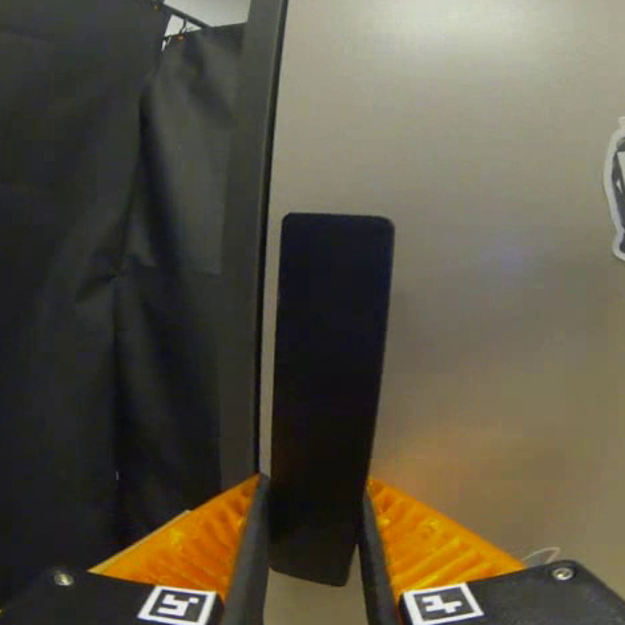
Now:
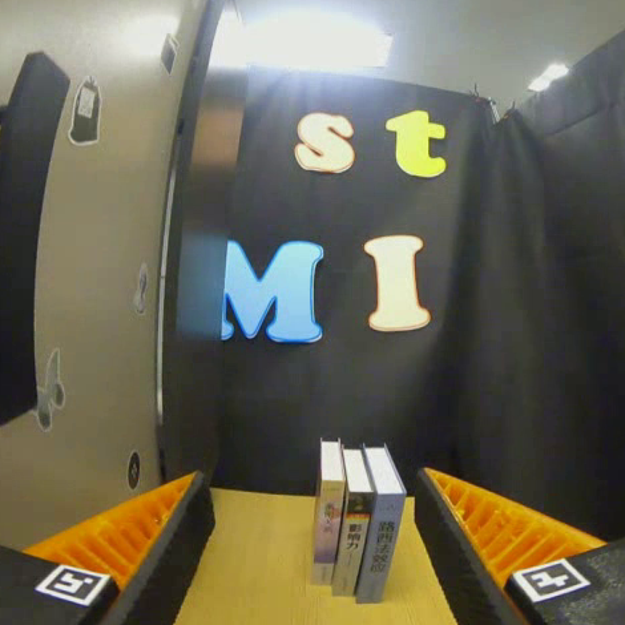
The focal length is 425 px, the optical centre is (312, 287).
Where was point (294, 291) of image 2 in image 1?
hidden
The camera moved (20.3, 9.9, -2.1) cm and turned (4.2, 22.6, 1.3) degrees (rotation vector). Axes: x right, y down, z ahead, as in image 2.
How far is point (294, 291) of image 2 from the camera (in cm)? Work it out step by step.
Match in image 1: hidden, so can't triangulate
Depth by eye ≈ 106.0 cm
